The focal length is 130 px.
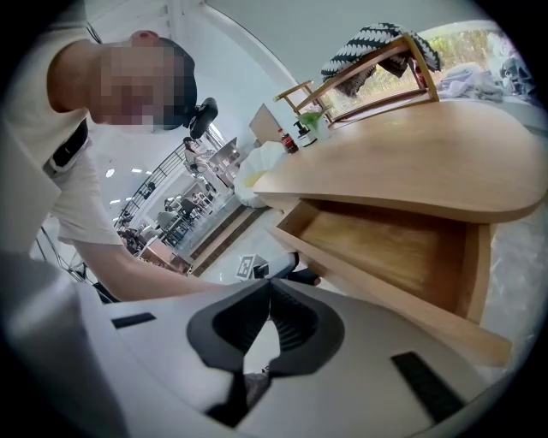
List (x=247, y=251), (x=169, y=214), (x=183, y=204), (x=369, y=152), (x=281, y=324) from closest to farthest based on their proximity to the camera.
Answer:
(x=281, y=324), (x=369, y=152), (x=247, y=251), (x=169, y=214), (x=183, y=204)

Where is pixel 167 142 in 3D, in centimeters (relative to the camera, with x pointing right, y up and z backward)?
(-563.6, 398.6, -527.0)

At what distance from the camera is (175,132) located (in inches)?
207.58

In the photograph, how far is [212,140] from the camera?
4984mm

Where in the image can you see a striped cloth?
(368, 43)

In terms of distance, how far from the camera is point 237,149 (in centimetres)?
205.0

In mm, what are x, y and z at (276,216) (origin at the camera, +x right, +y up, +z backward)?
(52, -7, -1347)

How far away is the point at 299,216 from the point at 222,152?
2.191 meters

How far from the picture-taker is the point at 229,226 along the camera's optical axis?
1.751 meters

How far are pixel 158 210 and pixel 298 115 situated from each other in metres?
8.523

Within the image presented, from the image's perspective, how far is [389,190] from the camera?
127 millimetres

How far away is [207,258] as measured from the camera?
1460mm

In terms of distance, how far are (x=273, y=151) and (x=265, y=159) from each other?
0.191m

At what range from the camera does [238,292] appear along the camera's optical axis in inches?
3.00

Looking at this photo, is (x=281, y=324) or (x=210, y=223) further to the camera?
(x=210, y=223)

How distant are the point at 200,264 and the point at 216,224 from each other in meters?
0.659

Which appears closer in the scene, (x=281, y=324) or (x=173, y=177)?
(x=281, y=324)

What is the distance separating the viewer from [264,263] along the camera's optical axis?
294mm
